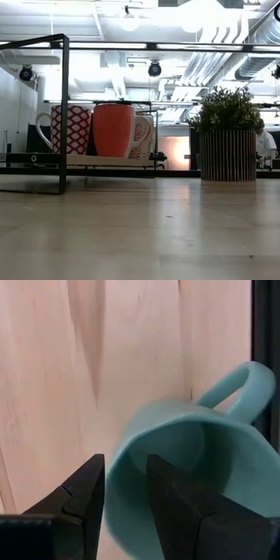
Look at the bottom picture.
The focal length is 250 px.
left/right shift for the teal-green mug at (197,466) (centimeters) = 7 right
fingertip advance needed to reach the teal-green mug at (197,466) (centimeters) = 9
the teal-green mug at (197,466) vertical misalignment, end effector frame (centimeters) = 5 down
